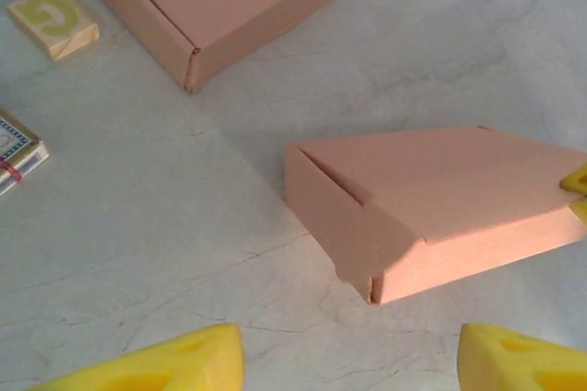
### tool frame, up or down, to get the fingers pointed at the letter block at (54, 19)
up

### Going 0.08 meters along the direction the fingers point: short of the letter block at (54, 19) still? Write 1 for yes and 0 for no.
1

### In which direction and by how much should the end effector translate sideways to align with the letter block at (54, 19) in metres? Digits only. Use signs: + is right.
-0.157

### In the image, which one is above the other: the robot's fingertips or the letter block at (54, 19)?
the letter block at (54, 19)

